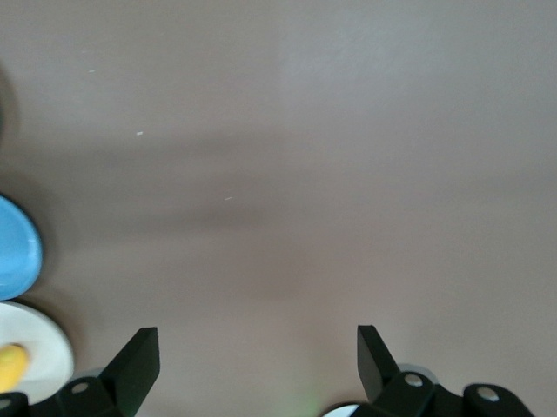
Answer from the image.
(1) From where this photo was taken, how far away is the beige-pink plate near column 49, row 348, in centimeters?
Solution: 59.8
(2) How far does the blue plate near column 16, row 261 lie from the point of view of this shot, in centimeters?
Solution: 54.9
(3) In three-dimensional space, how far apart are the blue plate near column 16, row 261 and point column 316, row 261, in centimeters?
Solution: 49.5
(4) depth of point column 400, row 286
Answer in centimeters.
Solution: 56.7
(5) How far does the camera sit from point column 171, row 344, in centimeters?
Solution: 61.8
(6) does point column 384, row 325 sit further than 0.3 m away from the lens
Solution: yes
